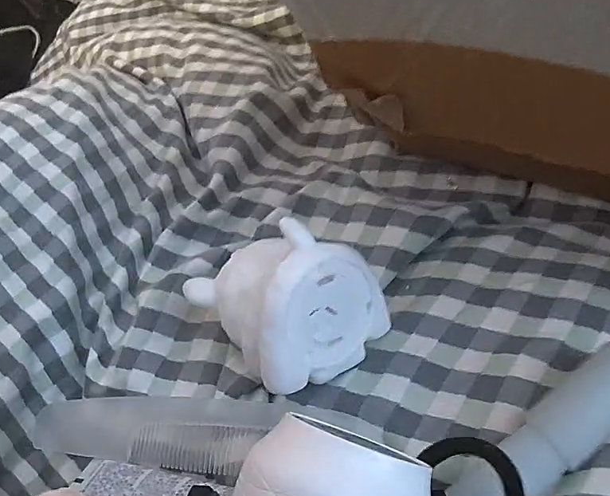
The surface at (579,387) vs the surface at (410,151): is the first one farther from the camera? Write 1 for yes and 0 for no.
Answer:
0
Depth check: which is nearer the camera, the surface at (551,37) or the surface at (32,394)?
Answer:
Of the surface at (551,37) and the surface at (32,394), the lower depth value goes to the surface at (551,37).
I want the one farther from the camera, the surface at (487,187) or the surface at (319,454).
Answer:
In terms of distance to the camera, between the surface at (487,187) and the surface at (319,454) the larger belongs to the surface at (487,187).
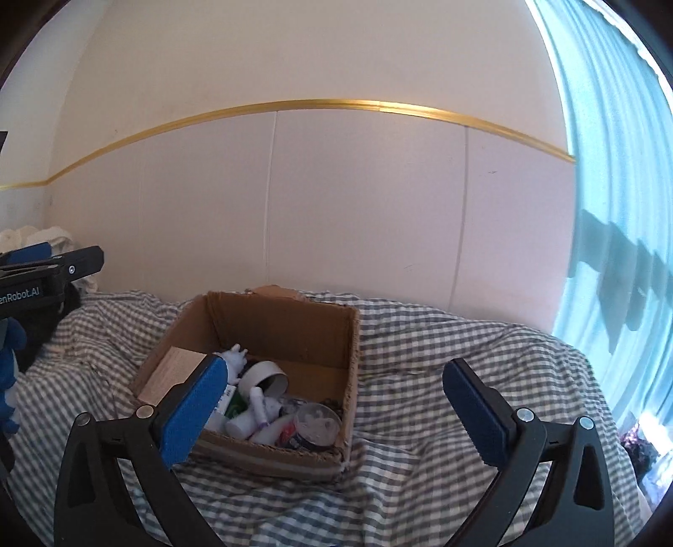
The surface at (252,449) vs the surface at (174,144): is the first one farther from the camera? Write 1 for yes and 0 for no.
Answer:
0
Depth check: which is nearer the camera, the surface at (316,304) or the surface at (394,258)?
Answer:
Of the surface at (316,304) and the surface at (394,258), the lower depth value goes to the surface at (316,304).
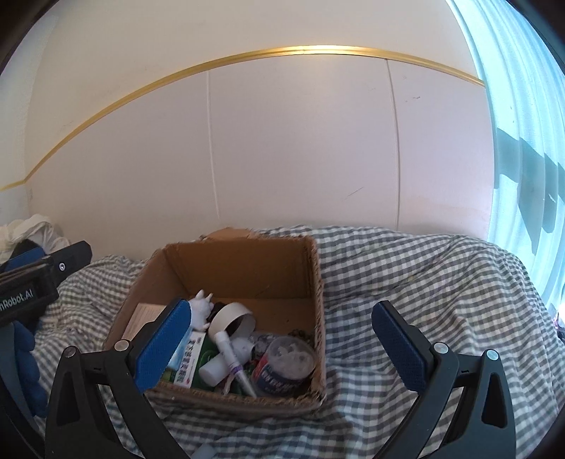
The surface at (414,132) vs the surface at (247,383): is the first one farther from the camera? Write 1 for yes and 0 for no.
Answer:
1
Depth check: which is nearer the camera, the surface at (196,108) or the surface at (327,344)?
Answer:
Of the surface at (196,108) and the surface at (327,344), the lower depth value goes to the surface at (327,344).
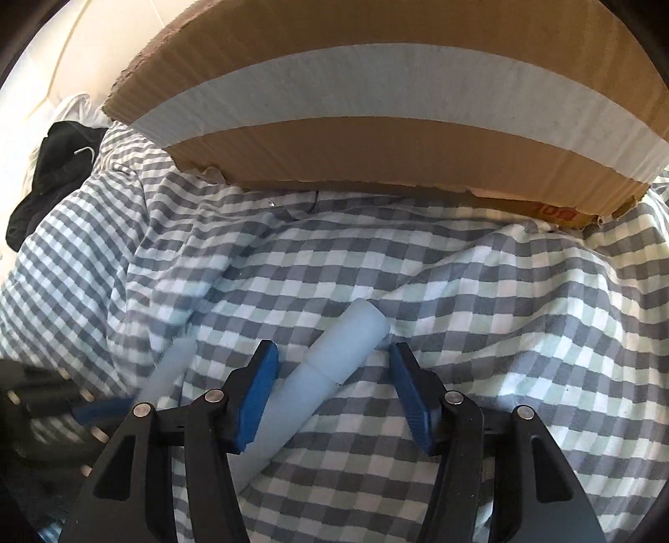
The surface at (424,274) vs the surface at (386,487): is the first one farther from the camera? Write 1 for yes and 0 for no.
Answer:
1
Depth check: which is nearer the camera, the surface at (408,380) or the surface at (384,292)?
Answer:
Of the surface at (408,380) and the surface at (384,292), the lower depth value goes to the surface at (408,380).
